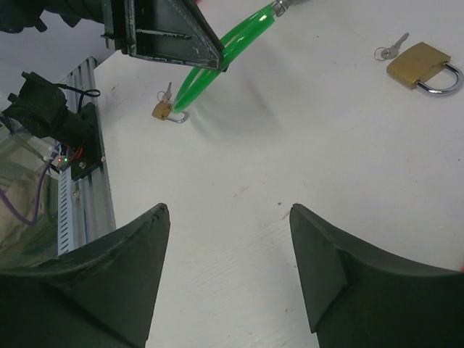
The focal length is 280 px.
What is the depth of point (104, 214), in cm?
46.0
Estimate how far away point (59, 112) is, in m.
0.504
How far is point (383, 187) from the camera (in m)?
0.285
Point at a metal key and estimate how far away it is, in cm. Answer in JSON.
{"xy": [388, 54], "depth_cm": 34.8}
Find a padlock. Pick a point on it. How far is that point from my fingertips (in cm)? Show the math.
Where the fingertips would meet: at (230, 209), depth: about 14.9 cm
Padlock: at (421, 61), depth: about 30.7 cm
Ahead = object depth - fingertip depth = 30.7 - 14.9 = 15.8 cm
Right of the fingertips: about 20.9 cm
Down from the fingertips: about -14.3 cm
Straight-line distance = sqrt(ahead^2 + right^2 + down^2) = sqrt(15.8^2 + 20.9^2 + (-14.3)^2) = 29.8 cm
